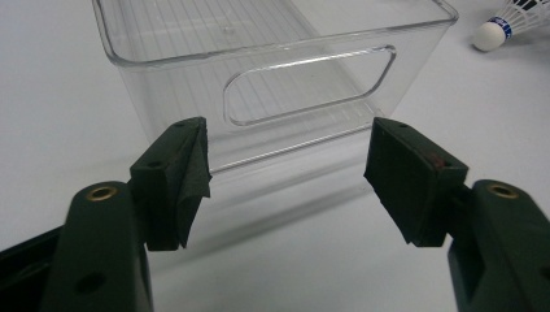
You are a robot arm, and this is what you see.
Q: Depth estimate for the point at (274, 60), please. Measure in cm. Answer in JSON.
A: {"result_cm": 10.8}
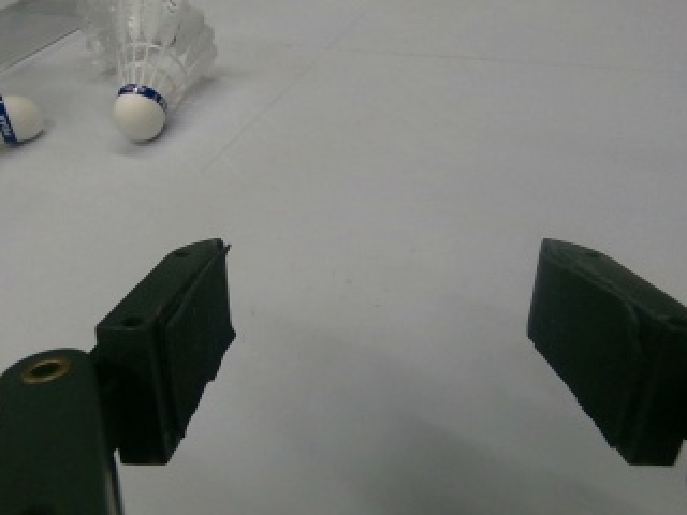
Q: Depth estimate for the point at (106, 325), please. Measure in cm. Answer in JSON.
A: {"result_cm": 6.7}
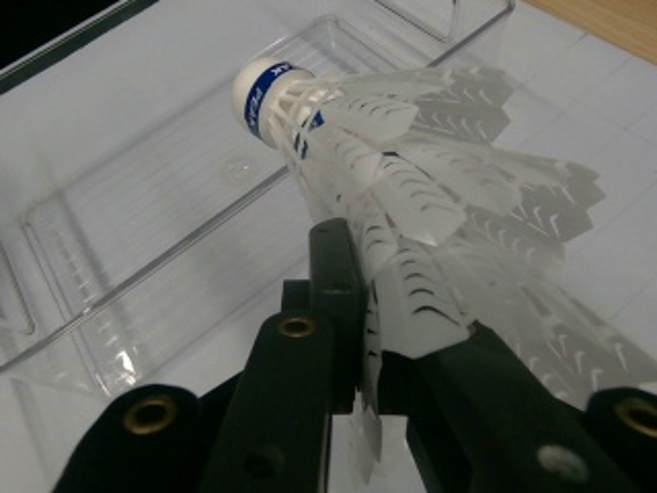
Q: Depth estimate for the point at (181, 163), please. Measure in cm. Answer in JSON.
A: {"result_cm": 28.0}
